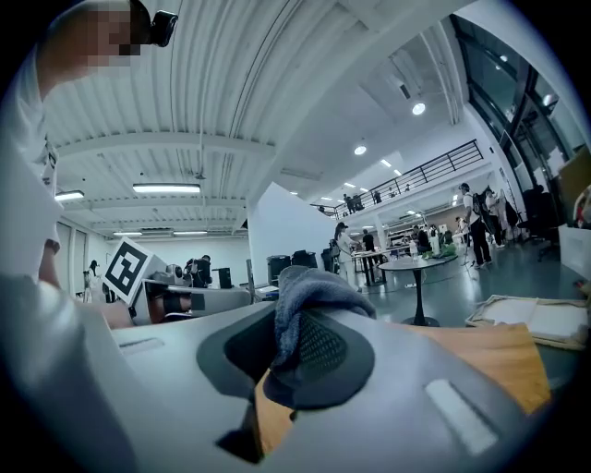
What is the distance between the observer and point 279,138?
1.732 m

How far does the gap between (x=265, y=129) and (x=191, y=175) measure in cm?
165.6

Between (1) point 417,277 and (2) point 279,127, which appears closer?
(1) point 417,277

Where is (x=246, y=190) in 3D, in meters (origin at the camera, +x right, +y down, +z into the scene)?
(-1.089, -1.002, 3.151)

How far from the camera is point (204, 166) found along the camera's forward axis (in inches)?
80.78

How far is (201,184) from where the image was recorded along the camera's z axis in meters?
2.507

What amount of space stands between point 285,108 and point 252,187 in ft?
5.926

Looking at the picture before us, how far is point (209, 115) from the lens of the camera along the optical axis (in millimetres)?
1191

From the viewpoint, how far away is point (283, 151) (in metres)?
1.785

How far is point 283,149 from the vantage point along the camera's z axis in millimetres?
1746

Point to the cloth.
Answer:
(297, 294)

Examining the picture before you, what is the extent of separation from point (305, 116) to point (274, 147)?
0.772 m

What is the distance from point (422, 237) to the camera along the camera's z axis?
3343 millimetres

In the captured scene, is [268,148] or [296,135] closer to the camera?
[296,135]

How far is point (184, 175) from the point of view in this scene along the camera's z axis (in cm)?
211.1

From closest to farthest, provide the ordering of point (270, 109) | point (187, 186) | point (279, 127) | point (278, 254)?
point (270, 109), point (279, 127), point (187, 186), point (278, 254)

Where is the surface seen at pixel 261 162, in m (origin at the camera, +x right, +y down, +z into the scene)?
(-0.531, -1.247, 2.275)

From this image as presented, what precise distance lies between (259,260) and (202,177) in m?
2.169
